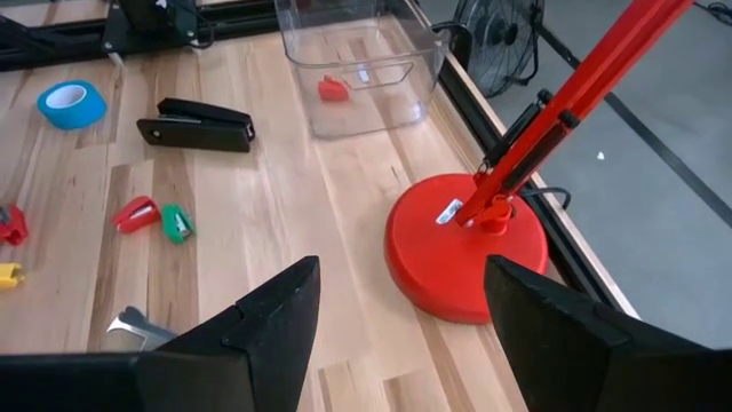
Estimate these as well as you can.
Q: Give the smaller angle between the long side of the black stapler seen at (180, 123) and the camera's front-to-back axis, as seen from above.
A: 84°
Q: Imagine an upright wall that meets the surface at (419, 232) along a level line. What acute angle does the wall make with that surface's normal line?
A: 2°
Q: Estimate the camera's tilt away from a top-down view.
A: 35°
